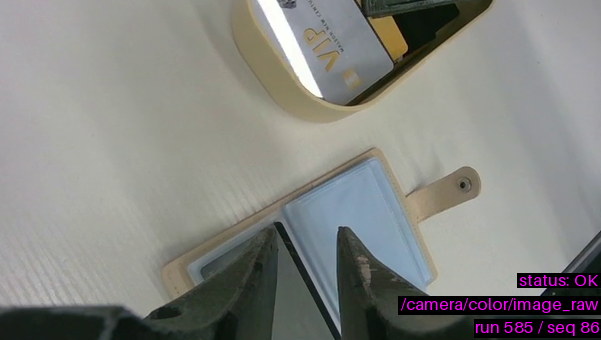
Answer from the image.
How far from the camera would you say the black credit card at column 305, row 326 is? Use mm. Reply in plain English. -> 225 millimeters or so.
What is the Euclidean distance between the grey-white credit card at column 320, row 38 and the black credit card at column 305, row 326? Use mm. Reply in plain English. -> That's roughly 170 millimeters.
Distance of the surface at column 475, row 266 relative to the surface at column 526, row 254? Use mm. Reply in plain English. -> Estimated: 59 millimeters.
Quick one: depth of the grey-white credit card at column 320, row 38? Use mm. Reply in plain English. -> 232 millimeters.
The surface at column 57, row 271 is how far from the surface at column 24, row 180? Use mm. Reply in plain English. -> roughly 46 millimeters
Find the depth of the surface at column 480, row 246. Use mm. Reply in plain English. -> About 296 millimeters from the camera.
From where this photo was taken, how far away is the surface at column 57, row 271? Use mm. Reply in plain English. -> I'd estimate 189 millimeters.
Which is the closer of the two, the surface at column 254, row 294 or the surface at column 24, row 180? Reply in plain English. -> The surface at column 254, row 294 is nearer.
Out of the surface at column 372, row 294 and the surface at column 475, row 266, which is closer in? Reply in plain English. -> The surface at column 372, row 294.
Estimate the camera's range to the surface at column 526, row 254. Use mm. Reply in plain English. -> The depth is 315 millimeters.
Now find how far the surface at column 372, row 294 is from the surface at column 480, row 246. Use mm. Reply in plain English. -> It's about 250 millimeters.
